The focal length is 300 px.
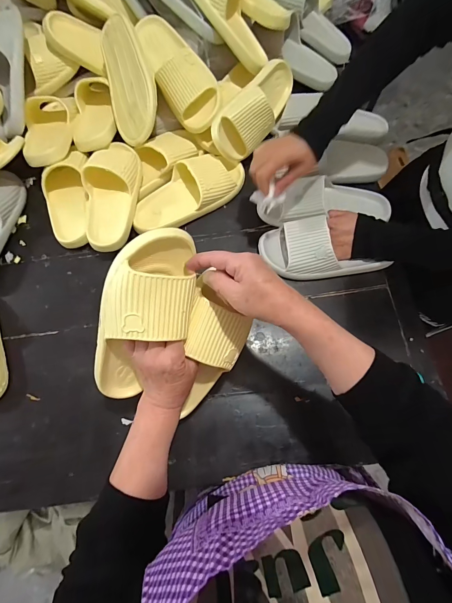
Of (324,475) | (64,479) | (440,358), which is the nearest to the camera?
(324,475)

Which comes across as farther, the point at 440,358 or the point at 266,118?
the point at 440,358

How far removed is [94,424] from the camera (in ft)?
1.655

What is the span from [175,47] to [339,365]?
2.364ft

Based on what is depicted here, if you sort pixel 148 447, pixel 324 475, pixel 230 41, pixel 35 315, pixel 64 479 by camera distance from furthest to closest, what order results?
1. pixel 230 41
2. pixel 35 315
3. pixel 64 479
4. pixel 324 475
5. pixel 148 447

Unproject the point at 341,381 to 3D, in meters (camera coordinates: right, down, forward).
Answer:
(0.124, 0.086, 0.317)

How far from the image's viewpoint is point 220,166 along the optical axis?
61.6cm

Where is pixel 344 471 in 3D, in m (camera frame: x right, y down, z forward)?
(0.194, 0.276, 0.482)

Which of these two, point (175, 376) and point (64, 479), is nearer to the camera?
point (175, 376)

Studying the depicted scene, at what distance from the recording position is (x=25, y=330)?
1.769ft

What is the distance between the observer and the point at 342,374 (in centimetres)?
31.3

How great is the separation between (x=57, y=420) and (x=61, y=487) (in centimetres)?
10.0

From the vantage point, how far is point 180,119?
24.47 inches

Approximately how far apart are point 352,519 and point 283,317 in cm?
17.5

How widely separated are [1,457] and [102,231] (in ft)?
1.344

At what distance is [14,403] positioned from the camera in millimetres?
495

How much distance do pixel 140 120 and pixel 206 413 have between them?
0.578 metres

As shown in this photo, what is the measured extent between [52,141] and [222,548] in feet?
2.424

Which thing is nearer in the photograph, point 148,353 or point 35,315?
point 148,353

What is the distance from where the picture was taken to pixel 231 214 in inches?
24.67

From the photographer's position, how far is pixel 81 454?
18.98 inches

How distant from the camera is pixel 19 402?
496 millimetres

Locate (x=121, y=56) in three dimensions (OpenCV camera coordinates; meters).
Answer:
(-0.211, -0.496, 0.599)
